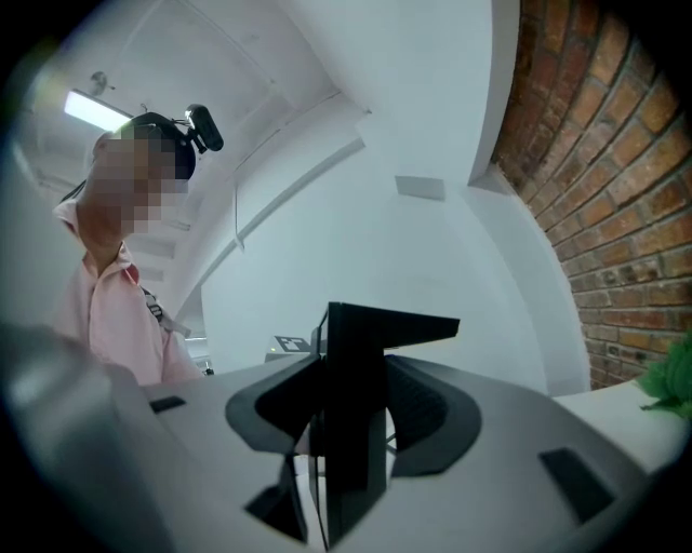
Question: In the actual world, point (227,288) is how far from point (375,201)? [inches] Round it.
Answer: approx. 56 inches

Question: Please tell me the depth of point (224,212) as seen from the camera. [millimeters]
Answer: approx. 1452 millimeters

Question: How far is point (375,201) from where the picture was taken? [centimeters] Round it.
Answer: approx. 82 centimeters

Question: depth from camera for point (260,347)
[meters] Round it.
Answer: approx. 0.99 meters

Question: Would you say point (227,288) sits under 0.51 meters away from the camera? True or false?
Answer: false

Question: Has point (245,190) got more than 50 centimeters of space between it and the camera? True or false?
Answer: true

